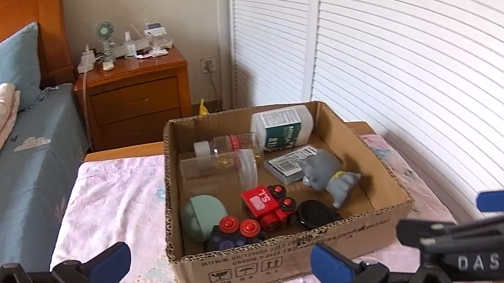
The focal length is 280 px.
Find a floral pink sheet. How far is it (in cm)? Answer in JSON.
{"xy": [117, 198], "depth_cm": 37.9}
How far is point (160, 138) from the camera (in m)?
1.232
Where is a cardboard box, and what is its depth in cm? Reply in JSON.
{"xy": [254, 266], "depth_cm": 23.7}
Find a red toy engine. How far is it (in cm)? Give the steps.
Location: (268, 205)
Edge pixels: (248, 215), (292, 198)
Size in pixels = sqrt((292 - 248)^2 + (215 - 198)^2) = 47 px
Actual size ≈ 5.1 cm
Depth = focal length * actual size / size in pixels = 280 * 5.1 / 47 = 30.4 cm
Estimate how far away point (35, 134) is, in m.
0.729
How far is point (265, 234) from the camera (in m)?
0.283
